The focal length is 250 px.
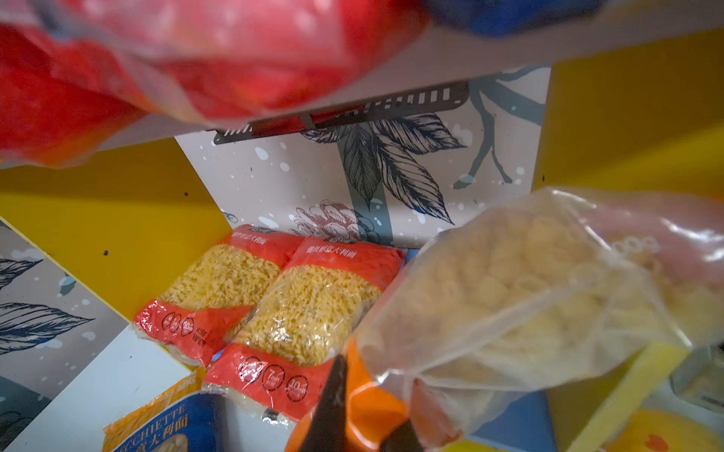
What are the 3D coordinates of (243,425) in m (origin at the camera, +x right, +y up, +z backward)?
(-0.180, -0.291, -0.388)

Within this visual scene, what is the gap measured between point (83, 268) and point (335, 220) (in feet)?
1.464

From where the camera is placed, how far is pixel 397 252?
1.118ft

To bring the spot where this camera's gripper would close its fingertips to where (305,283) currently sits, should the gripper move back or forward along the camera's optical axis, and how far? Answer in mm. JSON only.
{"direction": "forward", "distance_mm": 217}

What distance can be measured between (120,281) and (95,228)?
0.070m

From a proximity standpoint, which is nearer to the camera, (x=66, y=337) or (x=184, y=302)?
(x=184, y=302)

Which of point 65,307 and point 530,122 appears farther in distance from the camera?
point 65,307

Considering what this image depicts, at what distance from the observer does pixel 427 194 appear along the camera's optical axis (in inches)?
21.05

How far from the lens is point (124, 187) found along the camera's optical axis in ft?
1.115

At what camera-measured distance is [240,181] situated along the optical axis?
0.679 meters

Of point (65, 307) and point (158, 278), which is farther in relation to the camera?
point (65, 307)

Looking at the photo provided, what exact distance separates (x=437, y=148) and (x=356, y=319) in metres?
0.335

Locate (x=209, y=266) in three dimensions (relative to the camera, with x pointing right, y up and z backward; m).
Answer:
(-0.226, -0.061, -0.378)

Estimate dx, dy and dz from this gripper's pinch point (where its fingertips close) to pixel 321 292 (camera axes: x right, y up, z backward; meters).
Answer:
(-0.045, -0.027, -0.203)

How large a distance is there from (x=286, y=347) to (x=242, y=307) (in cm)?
9.3

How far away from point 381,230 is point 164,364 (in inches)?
20.52

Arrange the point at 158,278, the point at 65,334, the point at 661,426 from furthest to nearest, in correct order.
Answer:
the point at 65,334 > the point at 158,278 > the point at 661,426

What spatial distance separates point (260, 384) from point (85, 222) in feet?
0.925

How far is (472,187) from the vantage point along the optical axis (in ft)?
1.624

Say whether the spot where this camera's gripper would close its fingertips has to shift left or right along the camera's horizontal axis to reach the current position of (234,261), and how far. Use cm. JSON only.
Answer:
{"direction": "left", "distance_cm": 19.0}

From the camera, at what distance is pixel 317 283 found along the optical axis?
0.307m

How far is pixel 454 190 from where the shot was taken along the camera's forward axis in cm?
50.9

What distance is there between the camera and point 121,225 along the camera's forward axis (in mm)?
337

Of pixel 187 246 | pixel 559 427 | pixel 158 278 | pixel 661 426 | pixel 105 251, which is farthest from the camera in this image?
pixel 187 246

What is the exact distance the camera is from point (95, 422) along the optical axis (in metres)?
0.447

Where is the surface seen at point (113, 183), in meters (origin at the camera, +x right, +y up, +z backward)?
(-0.321, 0.047, -0.329)

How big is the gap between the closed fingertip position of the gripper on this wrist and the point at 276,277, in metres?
0.301
